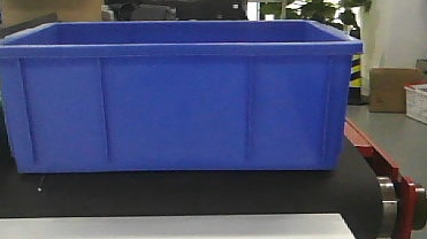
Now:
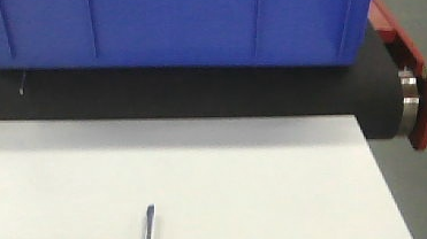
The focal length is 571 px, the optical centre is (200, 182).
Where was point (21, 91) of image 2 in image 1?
[39, 190]
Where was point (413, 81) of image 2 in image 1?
[390, 184]
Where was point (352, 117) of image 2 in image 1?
[337, 214]
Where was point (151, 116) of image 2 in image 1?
[155, 212]
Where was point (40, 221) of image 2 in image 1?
out of view
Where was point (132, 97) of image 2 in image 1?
[138, 195]
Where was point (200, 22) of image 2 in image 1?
[200, 131]
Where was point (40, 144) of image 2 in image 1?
[53, 233]
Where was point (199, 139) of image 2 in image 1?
[198, 229]
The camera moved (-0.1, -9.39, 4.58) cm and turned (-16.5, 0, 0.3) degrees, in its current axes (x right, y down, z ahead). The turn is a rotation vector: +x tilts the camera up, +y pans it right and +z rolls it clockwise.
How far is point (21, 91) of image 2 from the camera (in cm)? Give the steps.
Match in image 1: (39, 190)
Lens distortion: small
With the camera's turn undone = (39, 190) rotated by (16.5, 0, -0.3) degrees = (32, 22)
Disparity in y = 22 − 91 = -69 px
Pixels from centre = 22 − 182 = -160 px
Depth = (focal length × move down − pixels from centre × move ahead) ÷ disparity = (571 × (-9.39) − (-160) × 4.58) ÷ (-69) = (-5361.69 − (-732.8)) ÷ (-69) = -4628.89 ÷ (-69) = 67.1 cm
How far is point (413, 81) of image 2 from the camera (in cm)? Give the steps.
Match in image 1: (390, 184)
Lens distortion: small
With the camera's turn undone = (390, 184) rotated by (16.5, 0, -0.3) degrees = (398, 14)
Disparity in y = 14 − 81 = -67 px
Pixels from centre = 14 − 182 = -168 px
Depth = (focal length × move down − pixels from centre × move ahead) ÷ disparity = (571 × (-9.39) − (-168) × 4.58) ÷ (-67) = (-5361.69 − (-769.44)) ÷ (-67) = -4592.25 ÷ (-67) = 68.5 cm
